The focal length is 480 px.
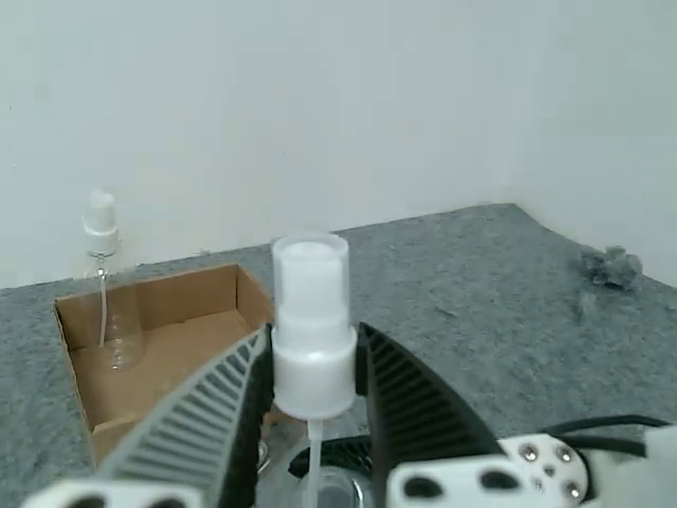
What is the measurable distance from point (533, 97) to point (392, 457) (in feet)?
2.608

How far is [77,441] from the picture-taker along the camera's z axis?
0.321 metres

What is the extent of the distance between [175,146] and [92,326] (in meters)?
0.200

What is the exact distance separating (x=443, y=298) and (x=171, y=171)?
327 millimetres

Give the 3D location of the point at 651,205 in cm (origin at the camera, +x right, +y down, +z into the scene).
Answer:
(42.3, -6.7, 64.4)

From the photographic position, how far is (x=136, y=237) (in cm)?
51.3

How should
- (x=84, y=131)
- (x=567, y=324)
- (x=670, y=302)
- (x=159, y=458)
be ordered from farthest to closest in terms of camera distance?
1. (x=670, y=302)
2. (x=567, y=324)
3. (x=84, y=131)
4. (x=159, y=458)

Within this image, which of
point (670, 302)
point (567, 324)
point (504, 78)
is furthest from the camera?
point (504, 78)

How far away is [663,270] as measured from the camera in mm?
643

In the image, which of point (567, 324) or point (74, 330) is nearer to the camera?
point (74, 330)

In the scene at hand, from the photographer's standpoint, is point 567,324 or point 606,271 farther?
point 606,271

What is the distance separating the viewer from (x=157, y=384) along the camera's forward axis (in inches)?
14.75

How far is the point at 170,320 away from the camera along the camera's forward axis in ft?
1.430

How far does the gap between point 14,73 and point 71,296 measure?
0.629 feet

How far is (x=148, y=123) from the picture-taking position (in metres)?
0.467

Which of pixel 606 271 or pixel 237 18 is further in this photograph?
pixel 606 271

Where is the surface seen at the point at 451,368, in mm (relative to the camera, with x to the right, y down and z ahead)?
(104, 103, 436)

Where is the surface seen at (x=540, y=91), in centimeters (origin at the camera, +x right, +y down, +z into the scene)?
(31.7, -25.6, 74.8)

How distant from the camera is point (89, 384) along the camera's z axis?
14.36 inches

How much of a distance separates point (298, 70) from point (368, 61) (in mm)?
95

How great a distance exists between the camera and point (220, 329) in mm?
442

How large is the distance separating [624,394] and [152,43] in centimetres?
53.3

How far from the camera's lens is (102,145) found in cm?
45.3
